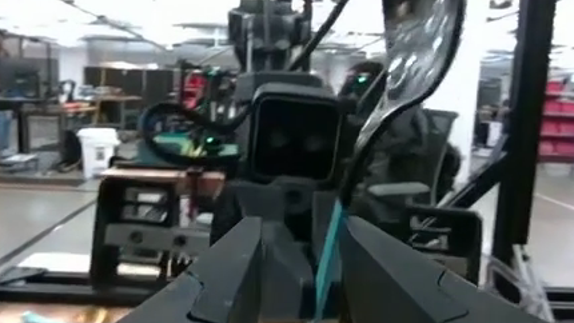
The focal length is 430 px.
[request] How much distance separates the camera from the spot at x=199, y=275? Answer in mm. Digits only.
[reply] 72
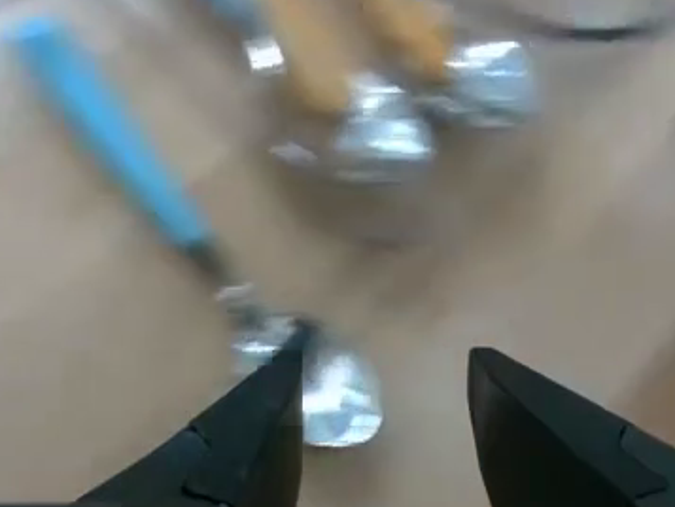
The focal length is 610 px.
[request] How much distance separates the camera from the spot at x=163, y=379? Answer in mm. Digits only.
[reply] 164
